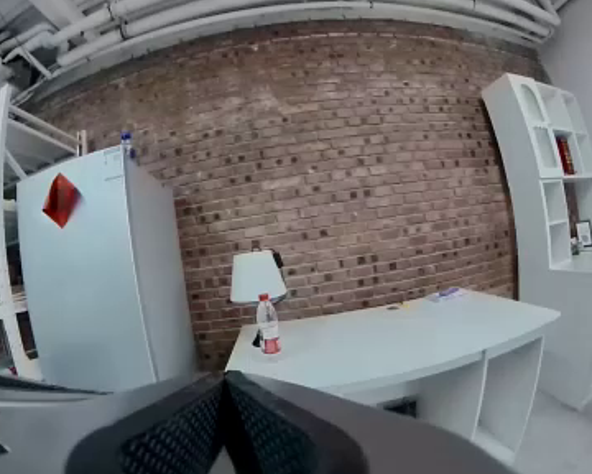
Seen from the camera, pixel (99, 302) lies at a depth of 59.9 cm.
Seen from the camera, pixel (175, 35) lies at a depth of 118.9 cm.
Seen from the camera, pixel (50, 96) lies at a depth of 110.1 cm.
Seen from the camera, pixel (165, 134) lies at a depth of 121.9 cm.
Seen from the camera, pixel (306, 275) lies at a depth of 129.2 cm.
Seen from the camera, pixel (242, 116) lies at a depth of 128.5 cm.
